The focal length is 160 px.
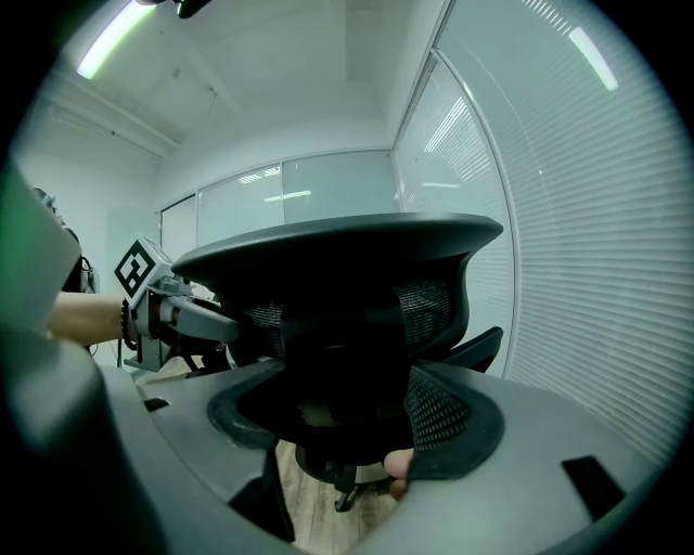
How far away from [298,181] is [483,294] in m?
1.900

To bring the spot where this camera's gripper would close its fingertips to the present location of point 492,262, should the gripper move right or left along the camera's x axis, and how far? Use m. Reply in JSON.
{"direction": "right", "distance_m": 0.651}

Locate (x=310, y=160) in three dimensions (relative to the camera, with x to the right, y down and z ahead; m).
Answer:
(-0.437, -1.305, 1.585)

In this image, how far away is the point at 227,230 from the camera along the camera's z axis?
64.06 inches

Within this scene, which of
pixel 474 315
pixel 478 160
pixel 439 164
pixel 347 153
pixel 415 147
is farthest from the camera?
pixel 347 153

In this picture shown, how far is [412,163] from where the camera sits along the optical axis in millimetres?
1204

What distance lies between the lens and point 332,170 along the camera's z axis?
1.597 meters

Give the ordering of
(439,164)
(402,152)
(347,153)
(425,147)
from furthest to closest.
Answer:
(347,153) > (402,152) > (425,147) > (439,164)

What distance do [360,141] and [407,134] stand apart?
630 mm

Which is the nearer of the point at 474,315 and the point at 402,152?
the point at 474,315

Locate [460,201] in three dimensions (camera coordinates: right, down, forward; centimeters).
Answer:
(60.8, -41.8, 75.2)

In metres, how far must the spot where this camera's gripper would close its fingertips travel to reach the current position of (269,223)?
1.853

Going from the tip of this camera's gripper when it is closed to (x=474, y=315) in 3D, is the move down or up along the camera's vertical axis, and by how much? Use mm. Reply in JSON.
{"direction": "down", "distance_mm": 156}

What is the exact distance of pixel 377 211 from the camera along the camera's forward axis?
1629 millimetres

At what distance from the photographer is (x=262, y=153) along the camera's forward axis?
1568mm

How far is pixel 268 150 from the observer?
156.6cm

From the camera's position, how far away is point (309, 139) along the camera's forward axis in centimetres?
156.2

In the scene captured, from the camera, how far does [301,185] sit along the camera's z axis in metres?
1.603

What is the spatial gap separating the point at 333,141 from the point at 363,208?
91.8cm

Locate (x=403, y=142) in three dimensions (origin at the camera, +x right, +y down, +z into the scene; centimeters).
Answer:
(51.8, -128.7, 126.1)

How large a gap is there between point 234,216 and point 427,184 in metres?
2.000

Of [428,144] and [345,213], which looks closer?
[428,144]

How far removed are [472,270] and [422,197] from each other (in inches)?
29.02

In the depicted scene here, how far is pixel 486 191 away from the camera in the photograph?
559mm

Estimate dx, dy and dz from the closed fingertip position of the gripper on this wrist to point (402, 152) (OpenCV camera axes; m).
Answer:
(0.530, -1.283, 1.234)

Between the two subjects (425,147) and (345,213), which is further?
(345,213)

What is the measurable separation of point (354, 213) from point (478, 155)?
1.229 m
